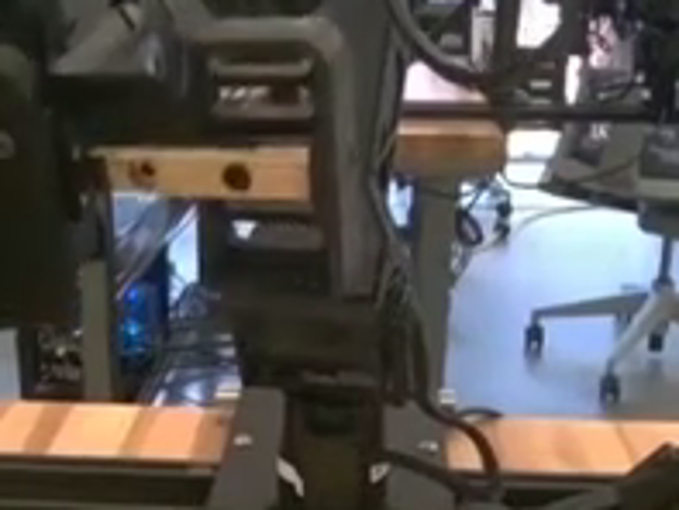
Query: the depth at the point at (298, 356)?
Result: 51.9 centimeters.
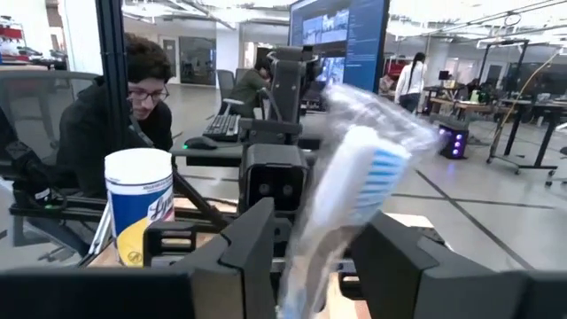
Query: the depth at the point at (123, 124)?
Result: 59.6 centimeters.
